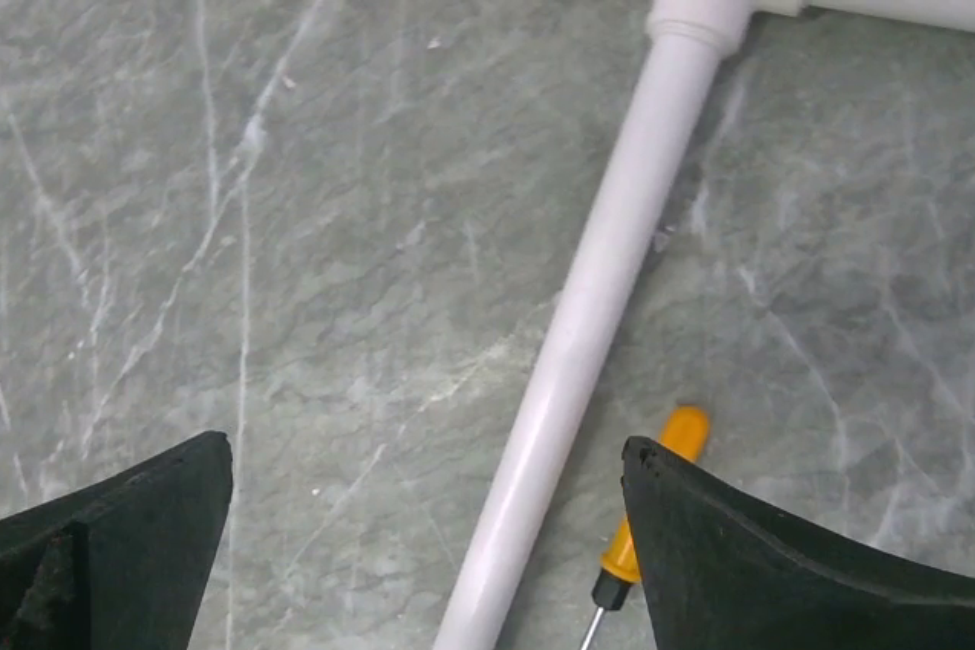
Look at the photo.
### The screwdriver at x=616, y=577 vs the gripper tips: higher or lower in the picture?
lower

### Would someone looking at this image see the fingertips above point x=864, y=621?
yes

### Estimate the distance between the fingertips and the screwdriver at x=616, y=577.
15.2 cm

